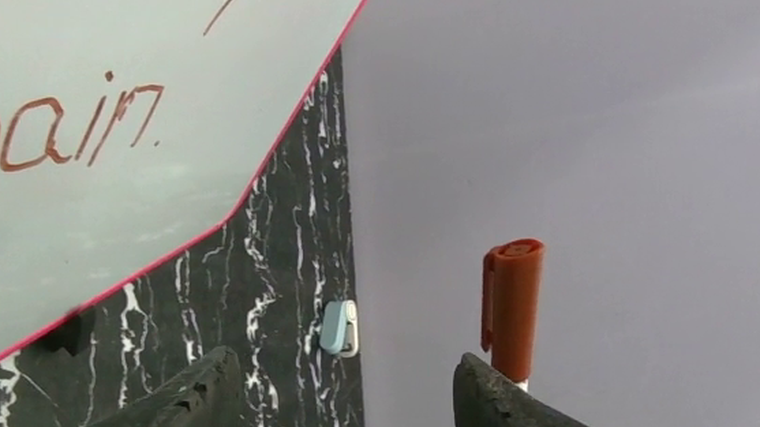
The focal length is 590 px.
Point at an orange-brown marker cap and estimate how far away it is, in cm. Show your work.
Position in the image: (510, 278)
Edge pixels: (482, 305), (537, 311)
Apparent size = √((537 - 482)² + (311 - 305)²) = 55 px
Actual size ≈ 1.4 cm
Depth = focal length × actual size / apparent size = 590 × 1.4 / 55 = 15.0 cm
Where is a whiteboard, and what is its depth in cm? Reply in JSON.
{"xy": [40, 105], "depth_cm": 18.4}
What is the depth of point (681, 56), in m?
0.67
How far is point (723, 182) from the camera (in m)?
0.64
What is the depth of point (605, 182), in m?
0.69
